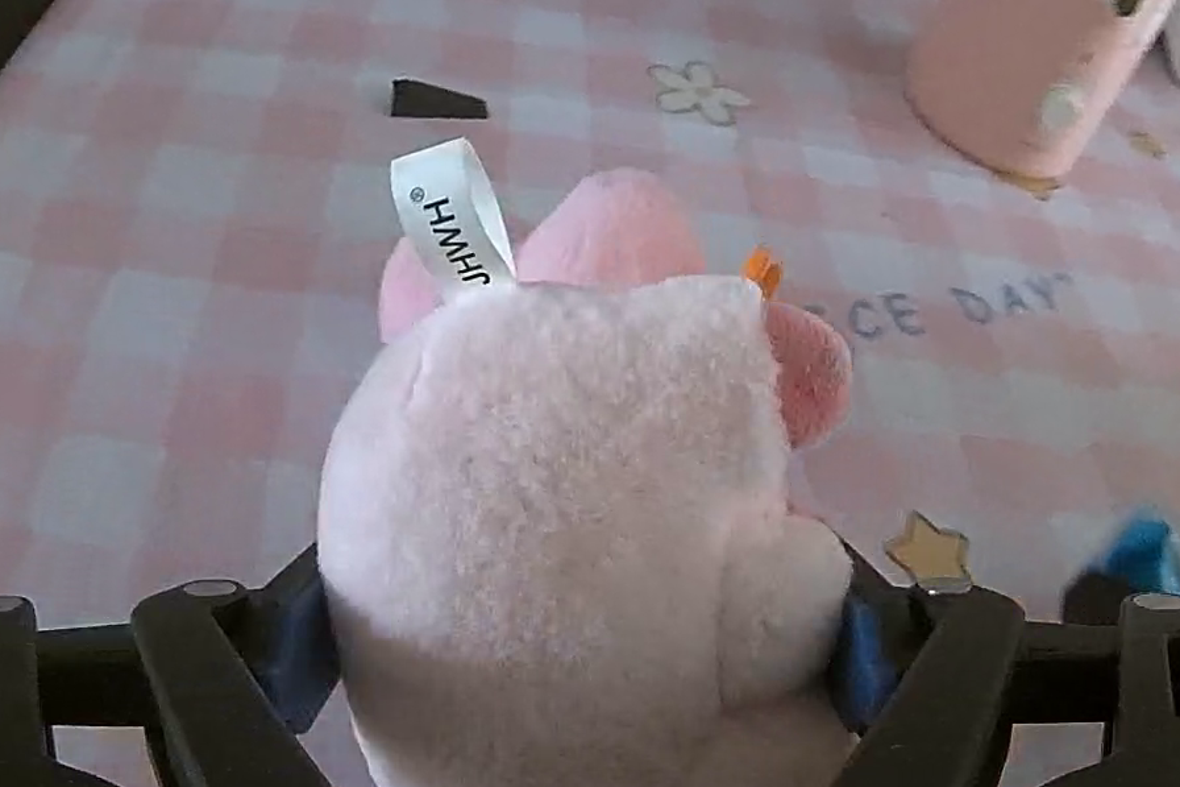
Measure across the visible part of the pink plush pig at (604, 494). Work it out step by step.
True span ≈ 5.5 cm
Opposite edges: (320, 490), (791, 497)
Span in pixels = √((791 − 320)² + (497 − 490)²) = 471 px
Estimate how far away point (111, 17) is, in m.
0.31
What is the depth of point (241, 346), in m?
0.23
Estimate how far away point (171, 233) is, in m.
0.25
